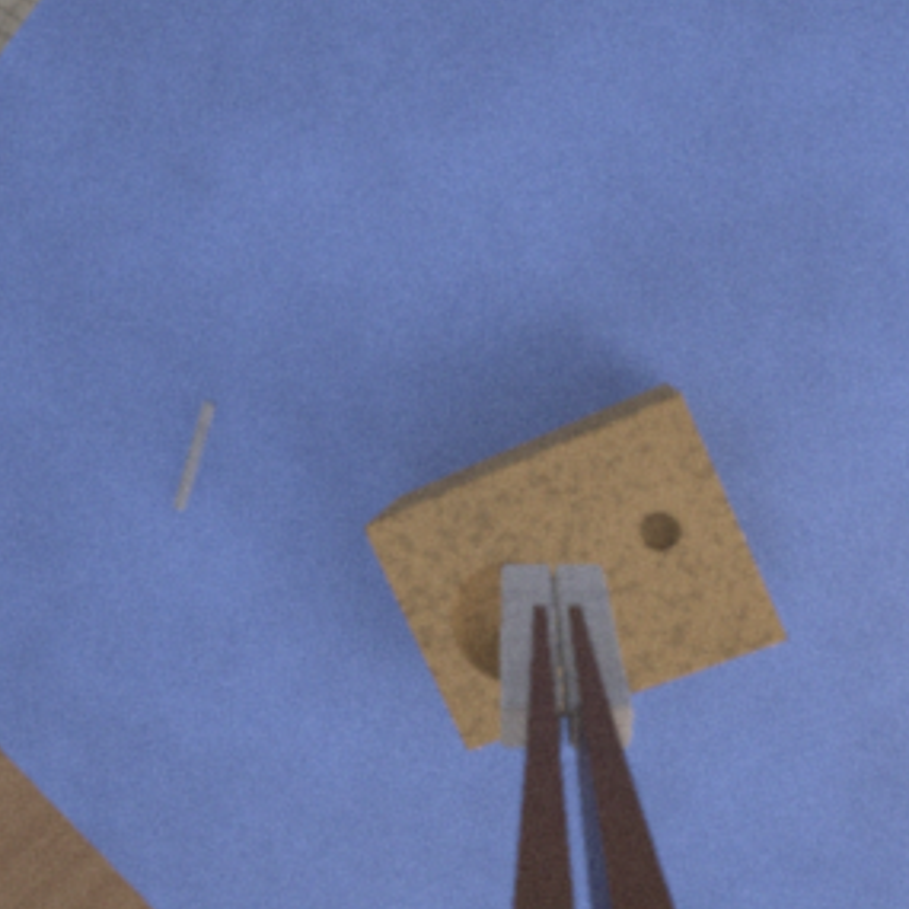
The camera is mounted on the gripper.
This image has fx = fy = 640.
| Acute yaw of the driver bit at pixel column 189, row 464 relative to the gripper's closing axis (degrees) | 71 |
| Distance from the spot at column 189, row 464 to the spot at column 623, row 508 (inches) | 5 |
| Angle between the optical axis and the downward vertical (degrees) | 16 |
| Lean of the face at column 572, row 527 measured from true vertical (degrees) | 90 |
